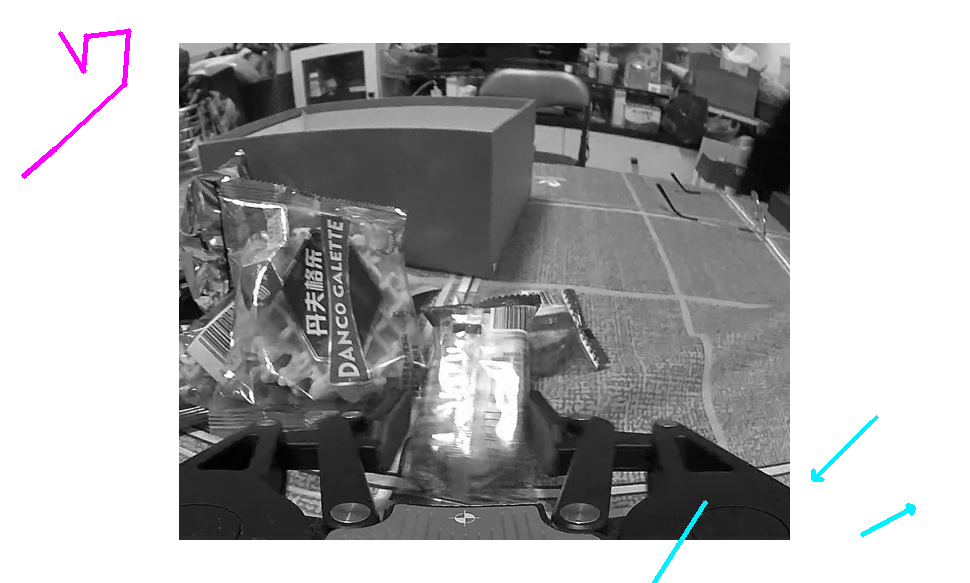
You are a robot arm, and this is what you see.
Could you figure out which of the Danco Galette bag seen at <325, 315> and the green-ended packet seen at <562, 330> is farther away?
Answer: The green-ended packet.
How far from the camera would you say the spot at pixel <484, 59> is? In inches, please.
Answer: 61.8 inches.
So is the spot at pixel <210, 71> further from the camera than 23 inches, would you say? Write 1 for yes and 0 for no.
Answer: 1
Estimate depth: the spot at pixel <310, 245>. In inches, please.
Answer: 6.3 inches.
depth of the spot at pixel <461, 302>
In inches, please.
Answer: 10.1 inches.
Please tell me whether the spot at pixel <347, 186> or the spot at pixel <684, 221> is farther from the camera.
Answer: The spot at pixel <684, 221>.
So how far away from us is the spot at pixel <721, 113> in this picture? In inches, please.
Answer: 50.2 inches.
